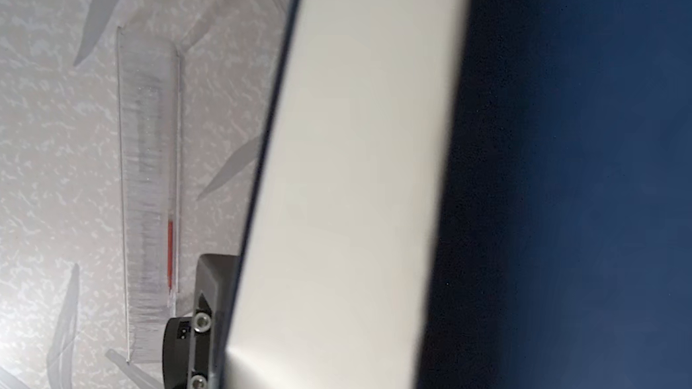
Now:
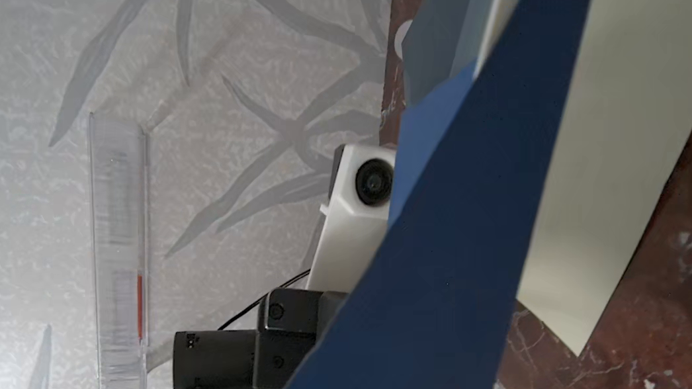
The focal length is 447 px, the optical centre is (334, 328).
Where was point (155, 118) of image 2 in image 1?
[191, 36]
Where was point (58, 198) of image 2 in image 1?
[84, 125]
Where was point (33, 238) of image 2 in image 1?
[58, 169]
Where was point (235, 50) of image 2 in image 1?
out of view
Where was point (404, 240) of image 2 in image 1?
moved
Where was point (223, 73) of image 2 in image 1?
out of view
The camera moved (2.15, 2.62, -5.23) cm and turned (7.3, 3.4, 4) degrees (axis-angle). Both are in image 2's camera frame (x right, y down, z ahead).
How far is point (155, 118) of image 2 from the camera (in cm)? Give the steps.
Match in image 1: (191, 36)
Lens distortion: small, but non-square pixels can throw off triangulation
Depth ≈ 61.9 cm
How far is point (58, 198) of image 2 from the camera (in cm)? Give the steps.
Match in image 1: (84, 125)
Lens distortion: small, but non-square pixels can throw off triangulation
Depth ≈ 61.9 cm
